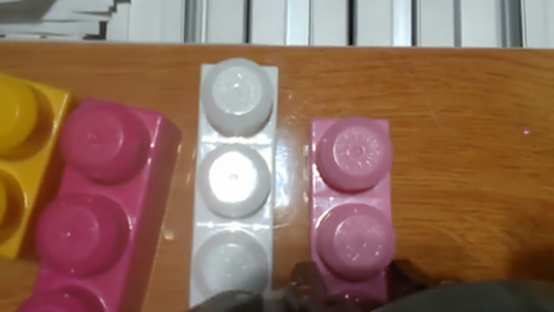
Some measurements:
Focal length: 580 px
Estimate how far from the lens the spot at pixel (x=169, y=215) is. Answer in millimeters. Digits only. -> 240
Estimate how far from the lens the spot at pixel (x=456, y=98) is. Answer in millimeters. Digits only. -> 248
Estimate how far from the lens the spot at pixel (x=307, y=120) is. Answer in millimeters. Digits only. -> 246
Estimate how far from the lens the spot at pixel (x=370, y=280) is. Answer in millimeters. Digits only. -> 209
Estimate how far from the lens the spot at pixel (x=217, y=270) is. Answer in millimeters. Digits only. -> 201
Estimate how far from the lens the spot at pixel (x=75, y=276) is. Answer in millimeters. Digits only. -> 192
